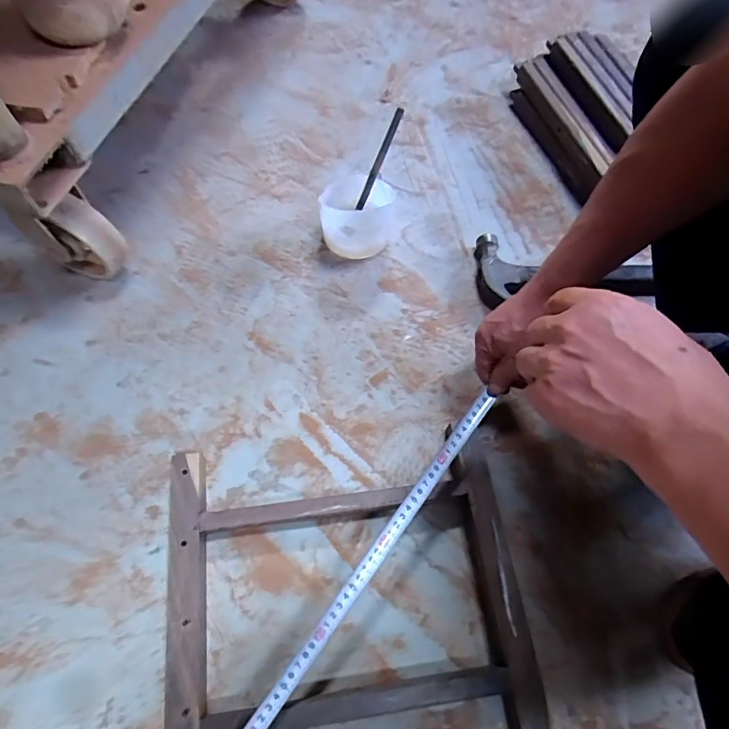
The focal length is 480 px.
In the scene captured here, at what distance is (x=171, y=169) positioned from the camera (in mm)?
731

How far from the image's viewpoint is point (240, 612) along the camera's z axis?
0.486 meters

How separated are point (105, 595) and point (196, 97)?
0.770m

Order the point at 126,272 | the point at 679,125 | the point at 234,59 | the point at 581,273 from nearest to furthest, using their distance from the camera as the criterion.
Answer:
the point at 679,125 → the point at 581,273 → the point at 126,272 → the point at 234,59

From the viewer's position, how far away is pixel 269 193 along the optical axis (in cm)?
72.4

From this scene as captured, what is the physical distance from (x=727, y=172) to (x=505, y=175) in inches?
17.28

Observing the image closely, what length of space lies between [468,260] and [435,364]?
17.3 cm

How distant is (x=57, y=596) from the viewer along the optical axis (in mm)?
487

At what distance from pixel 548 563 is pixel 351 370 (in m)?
0.312

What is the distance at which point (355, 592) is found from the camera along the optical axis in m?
0.448

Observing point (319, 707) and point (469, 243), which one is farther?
point (469, 243)

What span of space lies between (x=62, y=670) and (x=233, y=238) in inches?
21.11

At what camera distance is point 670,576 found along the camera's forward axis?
0.503 m

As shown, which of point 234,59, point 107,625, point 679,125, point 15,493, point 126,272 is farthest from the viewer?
point 234,59

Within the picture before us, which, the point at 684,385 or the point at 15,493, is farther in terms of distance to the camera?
the point at 15,493

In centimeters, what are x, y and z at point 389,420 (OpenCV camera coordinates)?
(3.0, 6.8, 57.6)

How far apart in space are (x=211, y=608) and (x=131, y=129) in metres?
0.693

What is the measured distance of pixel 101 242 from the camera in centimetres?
56.7

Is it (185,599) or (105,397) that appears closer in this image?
(185,599)

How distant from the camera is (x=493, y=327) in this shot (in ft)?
1.582

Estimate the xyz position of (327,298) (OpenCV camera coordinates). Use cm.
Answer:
(-5.0, -8.9, 64.6)

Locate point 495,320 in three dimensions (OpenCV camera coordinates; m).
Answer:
(0.133, -0.044, 0.483)

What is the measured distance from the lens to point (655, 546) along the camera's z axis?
1.707 feet
